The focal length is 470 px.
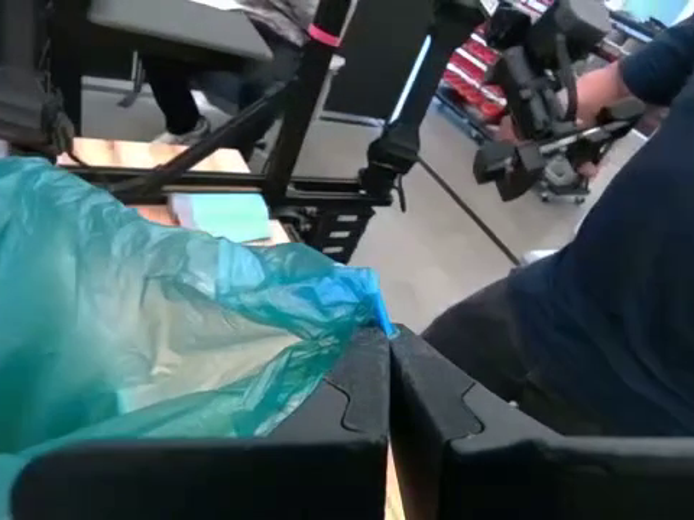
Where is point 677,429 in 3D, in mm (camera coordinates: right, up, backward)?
(434, -223, -604)

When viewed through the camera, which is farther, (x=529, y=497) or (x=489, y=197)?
(x=489, y=197)

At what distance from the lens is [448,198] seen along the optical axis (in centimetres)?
281.6

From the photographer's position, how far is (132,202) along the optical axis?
0.72 meters

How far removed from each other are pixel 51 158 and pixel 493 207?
2.62 meters

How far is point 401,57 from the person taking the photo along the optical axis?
2.99m

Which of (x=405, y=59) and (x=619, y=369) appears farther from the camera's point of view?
(x=405, y=59)

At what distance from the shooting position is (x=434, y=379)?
7.5 centimetres

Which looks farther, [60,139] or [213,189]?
[213,189]

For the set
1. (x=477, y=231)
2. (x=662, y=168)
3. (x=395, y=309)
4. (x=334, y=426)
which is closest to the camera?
(x=334, y=426)

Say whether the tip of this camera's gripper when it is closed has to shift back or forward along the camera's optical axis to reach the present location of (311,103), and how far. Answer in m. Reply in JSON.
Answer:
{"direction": "forward", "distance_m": 0.613}

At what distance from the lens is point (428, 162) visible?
3.06m

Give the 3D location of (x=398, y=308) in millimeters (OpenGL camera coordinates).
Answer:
(208, -196, -1894)

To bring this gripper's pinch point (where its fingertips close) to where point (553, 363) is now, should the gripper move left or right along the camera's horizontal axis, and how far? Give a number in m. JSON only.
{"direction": "right", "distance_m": 0.301}

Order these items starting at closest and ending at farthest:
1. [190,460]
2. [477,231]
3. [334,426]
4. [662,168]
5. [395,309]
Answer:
[190,460] < [334,426] < [662,168] < [395,309] < [477,231]

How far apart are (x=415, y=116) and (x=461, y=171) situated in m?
2.41

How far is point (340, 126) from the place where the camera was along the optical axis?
306.5cm

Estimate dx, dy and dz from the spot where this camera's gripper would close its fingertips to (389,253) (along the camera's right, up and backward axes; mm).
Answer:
(186, 50, -2052)

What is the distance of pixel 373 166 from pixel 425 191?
1.90 meters

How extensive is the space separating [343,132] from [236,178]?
229.5 centimetres

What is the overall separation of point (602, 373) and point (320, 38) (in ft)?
2.01

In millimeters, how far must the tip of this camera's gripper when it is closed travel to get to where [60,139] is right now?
646

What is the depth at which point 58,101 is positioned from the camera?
1.884 feet

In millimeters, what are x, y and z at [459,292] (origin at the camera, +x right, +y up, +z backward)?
(508, -148, -2125)

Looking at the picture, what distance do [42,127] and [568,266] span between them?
0.74 m

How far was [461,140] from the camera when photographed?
140.27 inches

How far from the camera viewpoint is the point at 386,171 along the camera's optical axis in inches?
36.52
